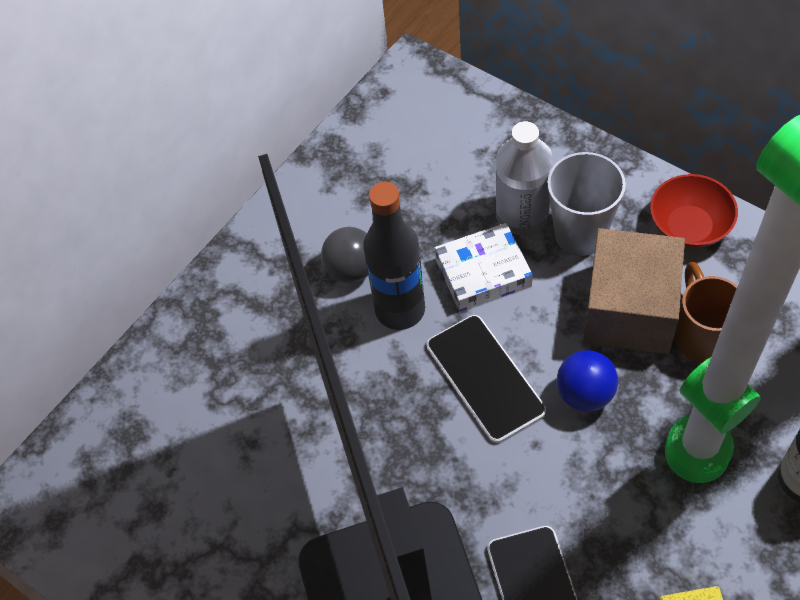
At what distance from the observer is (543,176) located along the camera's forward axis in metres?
1.314

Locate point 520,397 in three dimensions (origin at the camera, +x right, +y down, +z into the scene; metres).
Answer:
(0.134, 0.109, 1.287)

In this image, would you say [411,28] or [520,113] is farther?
[411,28]

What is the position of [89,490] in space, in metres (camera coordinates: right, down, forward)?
(-0.343, 0.210, 1.276)

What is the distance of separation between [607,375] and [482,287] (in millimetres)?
189

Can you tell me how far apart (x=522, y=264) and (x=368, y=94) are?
348 millimetres

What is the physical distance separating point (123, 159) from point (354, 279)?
11.61 inches

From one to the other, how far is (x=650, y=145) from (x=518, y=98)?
0.270m

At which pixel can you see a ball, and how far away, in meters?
[587,380], 1.231 meters

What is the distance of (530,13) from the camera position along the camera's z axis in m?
1.623

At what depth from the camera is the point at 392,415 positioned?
51.03 inches

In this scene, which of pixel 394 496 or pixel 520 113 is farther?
pixel 520 113

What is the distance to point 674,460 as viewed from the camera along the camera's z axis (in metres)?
1.217

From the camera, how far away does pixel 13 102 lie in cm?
109.8

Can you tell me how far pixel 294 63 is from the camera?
147.8 centimetres

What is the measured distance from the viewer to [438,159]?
1472 mm

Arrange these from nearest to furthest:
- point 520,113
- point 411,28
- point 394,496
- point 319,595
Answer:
1. point 394,496
2. point 319,595
3. point 520,113
4. point 411,28

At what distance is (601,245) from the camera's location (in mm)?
1294
